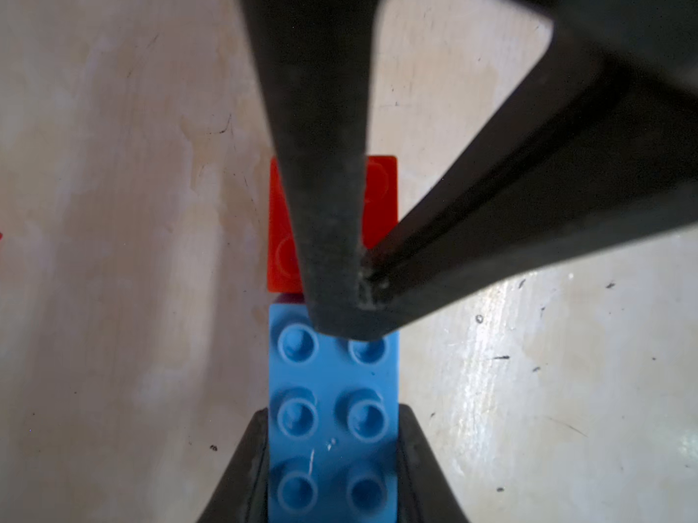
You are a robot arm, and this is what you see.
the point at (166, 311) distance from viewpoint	134 millimeters
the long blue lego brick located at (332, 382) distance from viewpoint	77 millimeters
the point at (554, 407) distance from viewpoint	144 millimeters
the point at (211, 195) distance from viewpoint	132 millimeters
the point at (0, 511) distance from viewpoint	136 millimeters
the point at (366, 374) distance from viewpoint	77 millimeters
